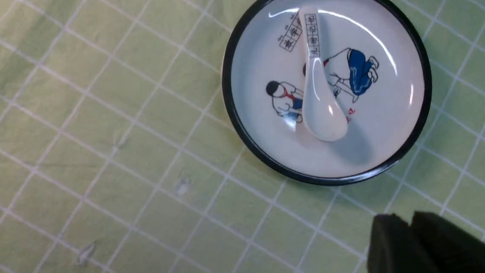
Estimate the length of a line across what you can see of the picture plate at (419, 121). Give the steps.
True span ≈ 19.1 cm
Edge pixels: (221, 82), (431, 82)
Span in pixels = 431 - 221 = 210 px
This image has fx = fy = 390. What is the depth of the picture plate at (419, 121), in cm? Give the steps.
Depth = focal length × true span / span in pixels = 390 × 19.1 / 210 = 35.5 cm
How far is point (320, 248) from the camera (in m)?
0.35
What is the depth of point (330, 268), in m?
0.35
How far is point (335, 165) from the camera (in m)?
0.35
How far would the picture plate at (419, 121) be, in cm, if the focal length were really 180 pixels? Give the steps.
Depth = focal length × true span / span in pixels = 180 × 19.1 / 210 = 16.4 cm
